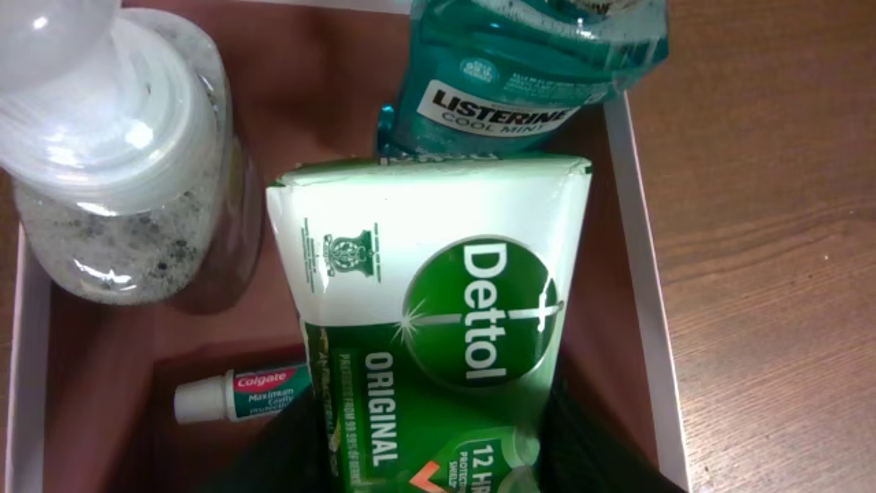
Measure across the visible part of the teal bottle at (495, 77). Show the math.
True span ~ 7.7 cm
Opposite edges: (405, 77), (641, 77)
Span in pixels = 641 - 405 = 236 px
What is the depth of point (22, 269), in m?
0.112
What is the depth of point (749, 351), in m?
0.278
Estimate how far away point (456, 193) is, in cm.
6.6
